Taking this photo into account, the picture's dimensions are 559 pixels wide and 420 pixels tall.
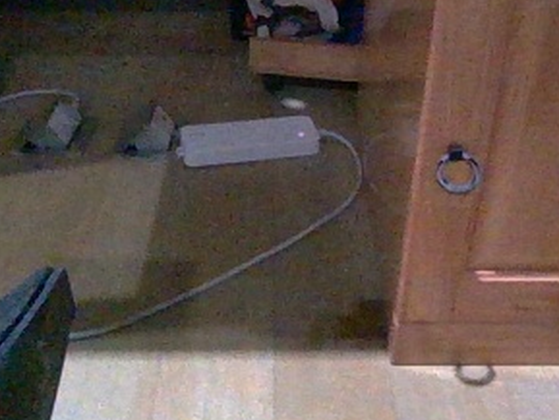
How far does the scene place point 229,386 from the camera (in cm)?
84.6

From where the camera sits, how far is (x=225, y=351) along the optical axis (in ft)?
2.897

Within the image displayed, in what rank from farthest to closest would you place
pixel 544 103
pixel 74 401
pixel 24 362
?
pixel 74 401
pixel 544 103
pixel 24 362

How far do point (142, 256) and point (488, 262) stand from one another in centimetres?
45.2

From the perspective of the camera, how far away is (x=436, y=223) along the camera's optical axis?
2.499ft

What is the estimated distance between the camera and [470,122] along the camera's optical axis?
68.8cm

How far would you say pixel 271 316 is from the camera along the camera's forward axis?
92.3 centimetres

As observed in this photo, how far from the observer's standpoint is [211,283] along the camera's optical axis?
37.98 inches

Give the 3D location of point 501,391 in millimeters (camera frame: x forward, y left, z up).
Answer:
(838, -237, -191)

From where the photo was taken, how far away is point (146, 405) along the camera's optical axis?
0.826 m

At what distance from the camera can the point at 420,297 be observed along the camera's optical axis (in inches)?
32.31

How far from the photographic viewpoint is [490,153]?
27.86 inches

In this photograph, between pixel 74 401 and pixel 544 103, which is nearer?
pixel 544 103

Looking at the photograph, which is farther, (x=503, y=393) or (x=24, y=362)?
(x=503, y=393)

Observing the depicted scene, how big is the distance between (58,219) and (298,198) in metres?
0.335

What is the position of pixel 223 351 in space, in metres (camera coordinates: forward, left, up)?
(0.883, 0.062, -0.155)

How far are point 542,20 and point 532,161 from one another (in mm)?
143

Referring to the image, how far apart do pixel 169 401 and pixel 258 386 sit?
0.094m

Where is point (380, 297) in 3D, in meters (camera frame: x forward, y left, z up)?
(0.942, -0.121, -0.103)

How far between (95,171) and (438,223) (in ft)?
1.968

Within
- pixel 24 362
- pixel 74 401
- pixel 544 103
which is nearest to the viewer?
pixel 24 362

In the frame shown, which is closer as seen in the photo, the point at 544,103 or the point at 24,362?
the point at 24,362

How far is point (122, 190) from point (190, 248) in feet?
0.554
